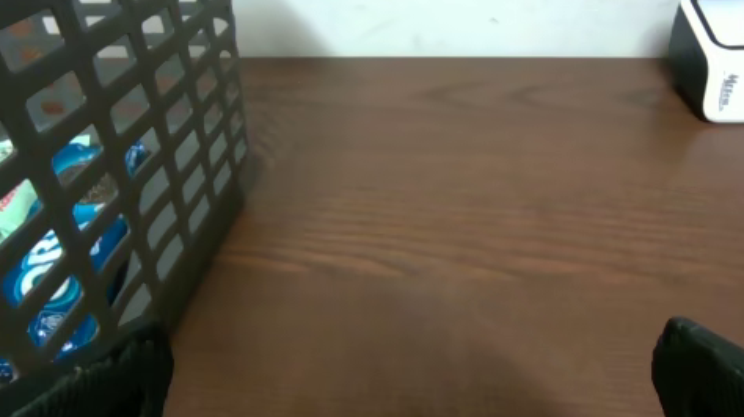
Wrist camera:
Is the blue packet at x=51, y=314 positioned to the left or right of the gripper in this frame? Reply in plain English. Aligning the TCP with the blue packet at x=51, y=314 requires a shift to the left.
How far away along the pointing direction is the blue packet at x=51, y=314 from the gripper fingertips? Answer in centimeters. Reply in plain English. The forward offset of the blue packet at x=51, y=314 from the gripper's fingertips along the gripper's axis is 7.7 cm.
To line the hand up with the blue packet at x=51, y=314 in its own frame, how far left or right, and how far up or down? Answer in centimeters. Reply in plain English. The sideways and vertical offset from the gripper's axis to the blue packet at x=51, y=314 is 13.6 cm left and 6.4 cm down.
